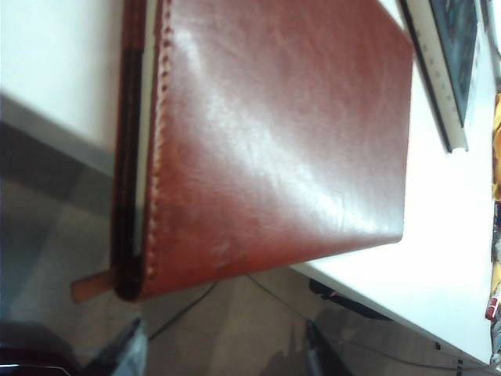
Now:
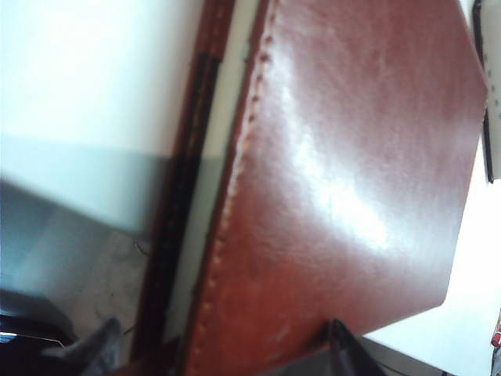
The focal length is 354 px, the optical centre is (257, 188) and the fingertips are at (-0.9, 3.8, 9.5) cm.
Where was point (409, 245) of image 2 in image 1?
[342, 184]
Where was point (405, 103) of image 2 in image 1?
[311, 65]
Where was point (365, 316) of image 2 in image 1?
[306, 240]
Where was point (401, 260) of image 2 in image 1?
[336, 197]
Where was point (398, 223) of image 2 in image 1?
[326, 165]
